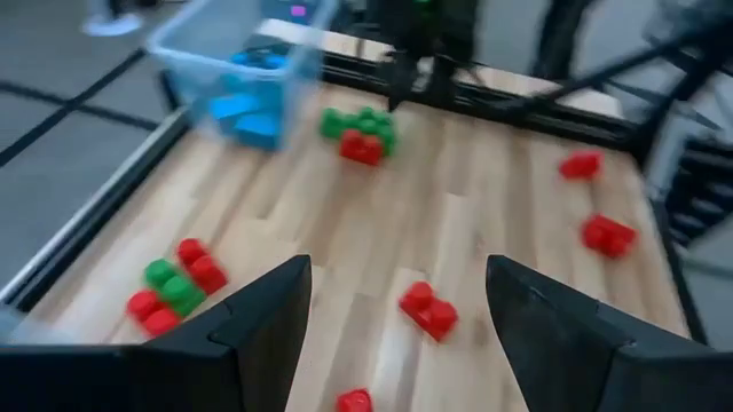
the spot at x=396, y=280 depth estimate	45cm
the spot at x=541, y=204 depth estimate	56cm
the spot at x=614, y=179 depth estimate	61cm
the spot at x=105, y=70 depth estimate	207cm
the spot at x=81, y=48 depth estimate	217cm
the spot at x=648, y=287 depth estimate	48cm
